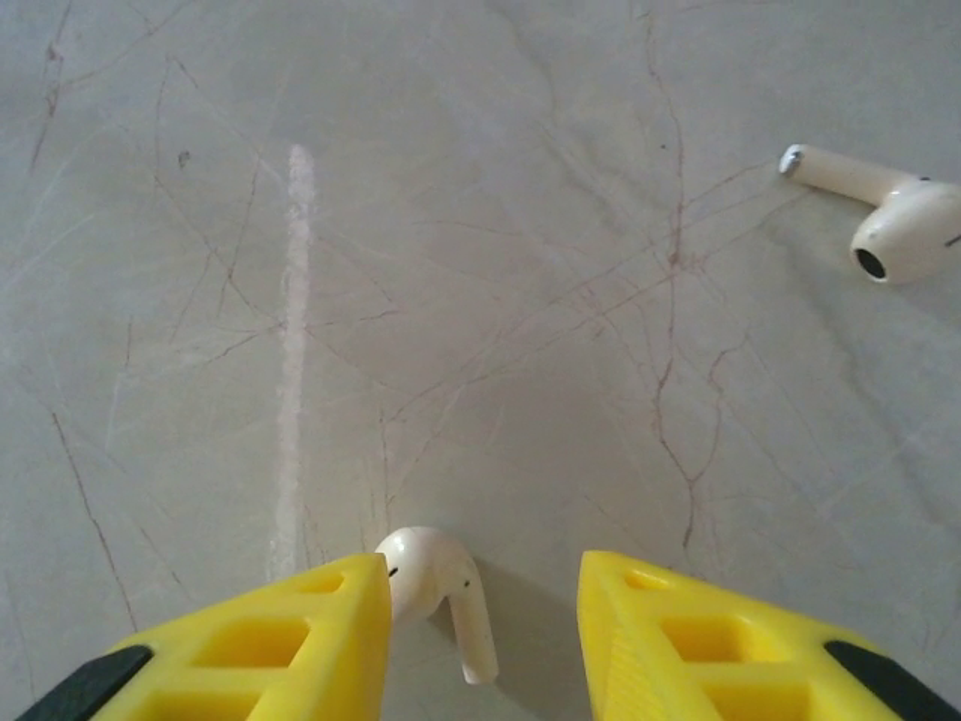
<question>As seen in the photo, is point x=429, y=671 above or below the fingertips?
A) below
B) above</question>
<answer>A</answer>
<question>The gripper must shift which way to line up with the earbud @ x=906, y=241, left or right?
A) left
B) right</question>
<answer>B</answer>
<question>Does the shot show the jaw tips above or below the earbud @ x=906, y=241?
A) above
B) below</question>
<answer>B</answer>
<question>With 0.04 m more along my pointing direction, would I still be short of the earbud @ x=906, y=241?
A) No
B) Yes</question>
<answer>A</answer>
